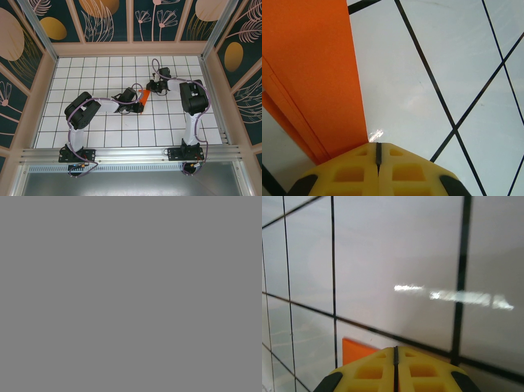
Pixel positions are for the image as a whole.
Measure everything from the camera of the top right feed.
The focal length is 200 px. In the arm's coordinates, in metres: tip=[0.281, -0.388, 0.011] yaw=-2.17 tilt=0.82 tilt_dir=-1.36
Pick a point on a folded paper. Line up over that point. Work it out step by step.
Folded paper: pixel (302, 46)
Where the gripper would land: (372, 151)
Error right in the image ≈ -0.037 m
Error up in the image ≈ 0.046 m
Image right, in the arm's axes = (cos(yaw), sin(yaw)) = (cos(-2.17), sin(-2.17)) = (-0.564, -0.826)
Image up, in the arm's axes = (-sin(yaw), cos(yaw)) = (0.826, -0.564)
Move = error right · image right + error up · image up = -0.037 · (-0.564, -0.826) + 0.046 · (0.826, -0.564) = (0.059, 0.005) m
Target = tip + move = (0.281, -0.388) + (0.059, 0.005) = (0.340, -0.383) m
Length of the move = √(0.059² + 0.005²) = 0.059 m
Lined up before the move (within 0.02 m)? 0.059 ≥ 0.02, so no
